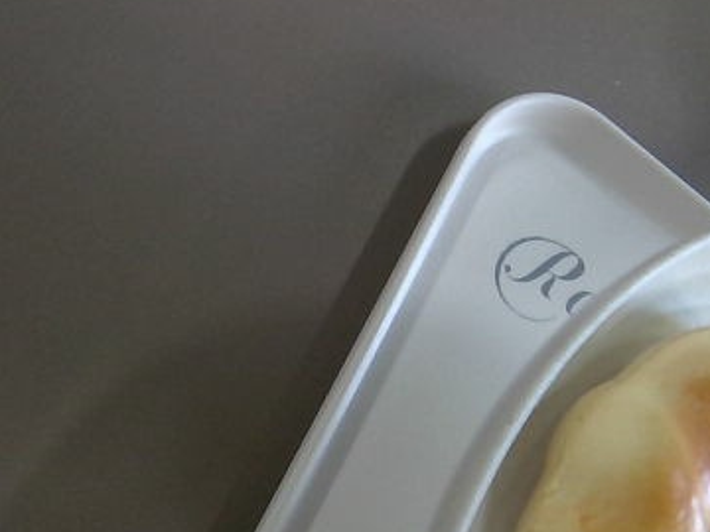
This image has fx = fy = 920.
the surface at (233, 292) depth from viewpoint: 0.229 meters.
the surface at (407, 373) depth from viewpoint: 0.244 meters.
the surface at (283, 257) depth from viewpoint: 0.237 meters.
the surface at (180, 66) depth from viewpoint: 0.235 meters.
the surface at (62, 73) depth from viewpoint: 0.221 meters.
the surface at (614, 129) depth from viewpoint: 0.277 meters.
